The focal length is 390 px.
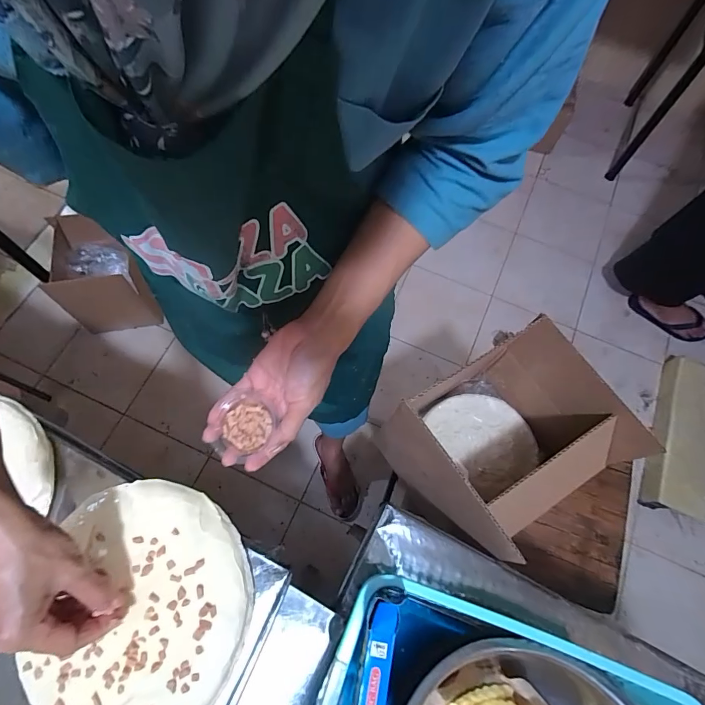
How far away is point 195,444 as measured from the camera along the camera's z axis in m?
1.137

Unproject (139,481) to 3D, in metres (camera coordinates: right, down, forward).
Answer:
(-0.212, 0.128, 0.367)

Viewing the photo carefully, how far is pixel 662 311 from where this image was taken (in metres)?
1.399

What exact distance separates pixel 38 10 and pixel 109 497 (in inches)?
14.15

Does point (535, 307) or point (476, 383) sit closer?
point (476, 383)

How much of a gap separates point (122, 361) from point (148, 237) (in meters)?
1.040

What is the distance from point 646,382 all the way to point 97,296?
1723 mm

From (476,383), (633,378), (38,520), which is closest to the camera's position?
(38,520)

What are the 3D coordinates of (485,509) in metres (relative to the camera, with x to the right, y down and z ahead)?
(0.145, 0.176, 0.434)

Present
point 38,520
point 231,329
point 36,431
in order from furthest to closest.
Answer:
point 231,329
point 36,431
point 38,520

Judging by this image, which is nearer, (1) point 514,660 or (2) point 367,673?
(2) point 367,673

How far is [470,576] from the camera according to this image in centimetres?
43.0

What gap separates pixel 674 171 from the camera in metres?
1.782

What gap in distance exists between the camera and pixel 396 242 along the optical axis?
0.348m

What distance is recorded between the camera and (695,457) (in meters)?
1.145

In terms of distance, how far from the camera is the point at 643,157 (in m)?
1.889

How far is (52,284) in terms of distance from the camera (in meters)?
1.104

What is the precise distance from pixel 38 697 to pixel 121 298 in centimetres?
110.1

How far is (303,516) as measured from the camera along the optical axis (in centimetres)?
107.1

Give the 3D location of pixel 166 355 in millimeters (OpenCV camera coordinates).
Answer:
(-606, 13, 1237)

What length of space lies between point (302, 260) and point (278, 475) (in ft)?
2.960

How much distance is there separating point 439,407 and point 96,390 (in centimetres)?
101.7

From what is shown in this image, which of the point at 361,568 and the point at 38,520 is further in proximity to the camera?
the point at 361,568
